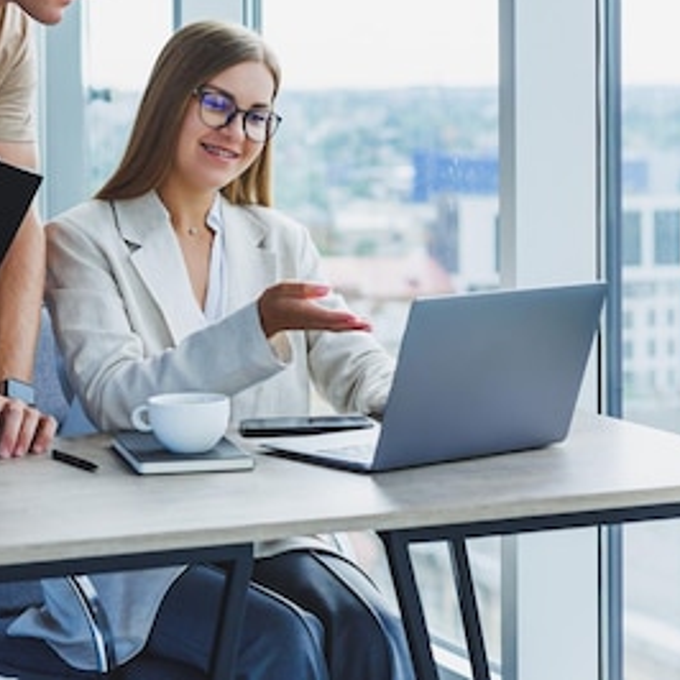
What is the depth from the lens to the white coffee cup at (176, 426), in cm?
195.2
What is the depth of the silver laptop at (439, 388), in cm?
190.6
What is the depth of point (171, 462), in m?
1.937
